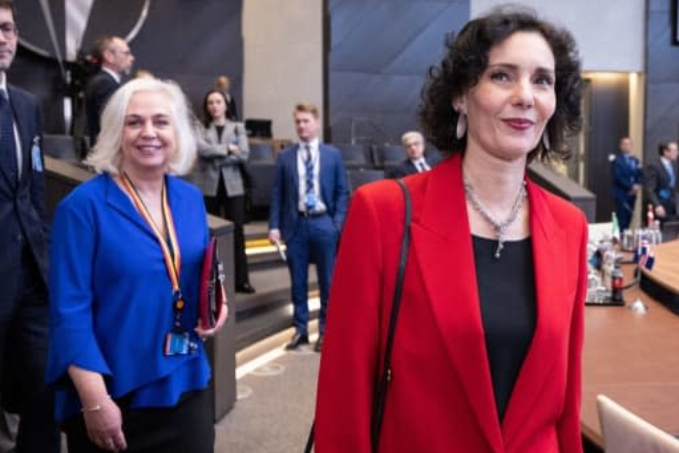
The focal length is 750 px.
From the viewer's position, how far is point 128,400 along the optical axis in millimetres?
1903

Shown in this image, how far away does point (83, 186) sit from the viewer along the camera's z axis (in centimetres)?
193

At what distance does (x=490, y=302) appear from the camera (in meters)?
1.27

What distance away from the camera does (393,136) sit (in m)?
11.3

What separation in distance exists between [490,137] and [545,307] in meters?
0.30

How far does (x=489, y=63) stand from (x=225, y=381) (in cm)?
297

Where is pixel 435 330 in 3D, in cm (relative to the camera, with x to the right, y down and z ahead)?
(16, 17, 122)

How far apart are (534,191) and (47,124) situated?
782 centimetres

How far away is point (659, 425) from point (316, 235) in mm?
3528

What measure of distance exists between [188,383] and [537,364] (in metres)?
1.05

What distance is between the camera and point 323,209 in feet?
17.1

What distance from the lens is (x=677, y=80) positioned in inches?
473

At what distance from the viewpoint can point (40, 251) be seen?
8.37ft

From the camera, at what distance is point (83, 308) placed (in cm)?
182

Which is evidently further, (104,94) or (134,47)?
(134,47)

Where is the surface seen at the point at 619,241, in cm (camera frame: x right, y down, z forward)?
(193, 10, 510)

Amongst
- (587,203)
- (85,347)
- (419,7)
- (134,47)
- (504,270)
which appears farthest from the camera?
(419,7)

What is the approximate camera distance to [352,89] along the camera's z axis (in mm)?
11157

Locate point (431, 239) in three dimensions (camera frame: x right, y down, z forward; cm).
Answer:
(16, 2, 127)

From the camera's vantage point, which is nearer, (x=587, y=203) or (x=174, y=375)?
(x=174, y=375)

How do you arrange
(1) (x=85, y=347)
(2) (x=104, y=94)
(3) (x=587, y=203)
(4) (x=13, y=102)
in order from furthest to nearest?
1. (3) (x=587, y=203)
2. (2) (x=104, y=94)
3. (4) (x=13, y=102)
4. (1) (x=85, y=347)

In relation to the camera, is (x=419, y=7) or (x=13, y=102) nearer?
(x=13, y=102)

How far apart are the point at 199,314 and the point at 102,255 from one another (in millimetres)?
283
